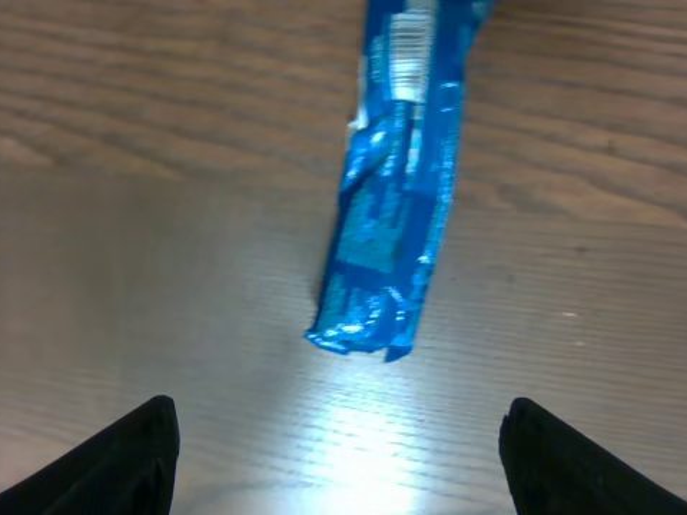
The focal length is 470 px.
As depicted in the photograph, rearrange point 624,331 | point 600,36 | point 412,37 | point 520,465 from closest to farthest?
point 520,465 → point 412,37 → point 600,36 → point 624,331

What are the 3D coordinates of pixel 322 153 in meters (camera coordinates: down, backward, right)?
(-0.054, -0.241, -0.011)

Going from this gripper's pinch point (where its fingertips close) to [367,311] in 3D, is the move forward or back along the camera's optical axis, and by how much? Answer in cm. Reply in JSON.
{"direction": "forward", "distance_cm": 13.0}

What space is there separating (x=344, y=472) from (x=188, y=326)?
0.130 m

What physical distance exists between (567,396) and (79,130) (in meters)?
0.307

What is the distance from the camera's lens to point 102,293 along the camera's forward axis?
0.269m

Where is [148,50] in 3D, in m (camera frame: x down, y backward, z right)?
(-0.106, -0.236, -0.100)

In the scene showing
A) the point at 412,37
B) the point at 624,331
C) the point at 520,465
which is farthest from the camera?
the point at 624,331

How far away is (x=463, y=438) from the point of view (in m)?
0.274

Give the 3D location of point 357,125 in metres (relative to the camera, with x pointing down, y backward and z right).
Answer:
(-0.065, -0.227, 0.006)

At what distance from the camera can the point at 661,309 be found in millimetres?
247

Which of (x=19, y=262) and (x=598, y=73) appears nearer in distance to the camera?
(x=598, y=73)

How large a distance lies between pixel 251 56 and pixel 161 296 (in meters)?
0.141

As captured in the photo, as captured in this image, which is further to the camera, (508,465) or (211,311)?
(211,311)

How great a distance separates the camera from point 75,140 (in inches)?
9.82

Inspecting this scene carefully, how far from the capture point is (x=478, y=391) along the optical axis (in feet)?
0.872

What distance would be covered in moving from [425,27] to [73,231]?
0.216m

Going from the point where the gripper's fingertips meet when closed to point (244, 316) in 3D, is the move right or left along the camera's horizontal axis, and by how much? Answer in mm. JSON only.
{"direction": "left", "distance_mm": 55}

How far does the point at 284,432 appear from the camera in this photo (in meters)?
0.282

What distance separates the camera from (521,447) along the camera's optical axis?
0.281ft

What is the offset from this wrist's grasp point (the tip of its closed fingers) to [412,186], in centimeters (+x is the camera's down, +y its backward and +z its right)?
(-6.7, -12.5, 3.5)

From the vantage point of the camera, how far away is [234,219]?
253mm

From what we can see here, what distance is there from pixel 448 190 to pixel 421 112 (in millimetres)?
38

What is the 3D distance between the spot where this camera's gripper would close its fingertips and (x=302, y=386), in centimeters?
18.5

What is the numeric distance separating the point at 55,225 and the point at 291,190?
0.139m

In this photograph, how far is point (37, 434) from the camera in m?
0.296
